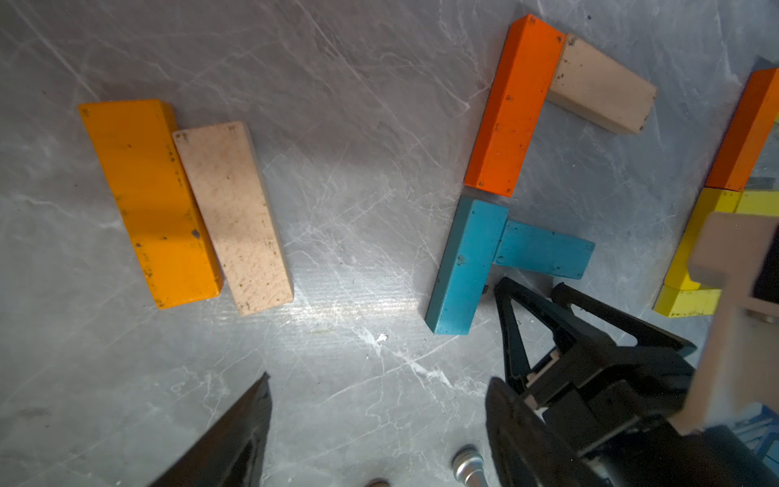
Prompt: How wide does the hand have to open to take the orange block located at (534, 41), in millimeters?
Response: 32

